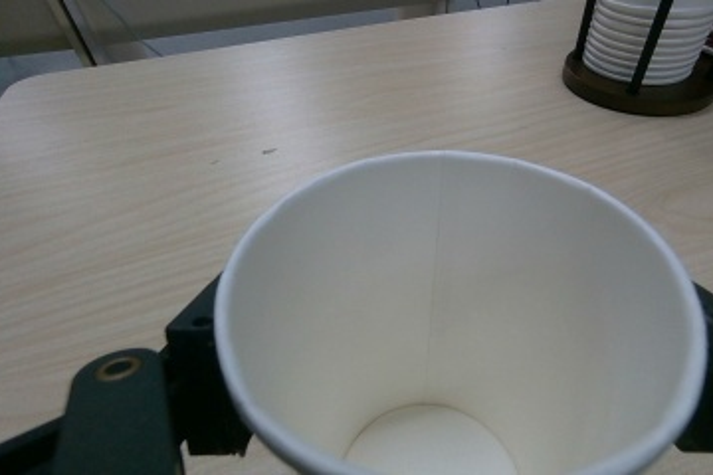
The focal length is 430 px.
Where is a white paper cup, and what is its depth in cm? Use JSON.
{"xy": [460, 321], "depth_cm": 10.4}
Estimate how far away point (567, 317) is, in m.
0.085
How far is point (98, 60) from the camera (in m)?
1.292
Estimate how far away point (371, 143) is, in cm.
26.6
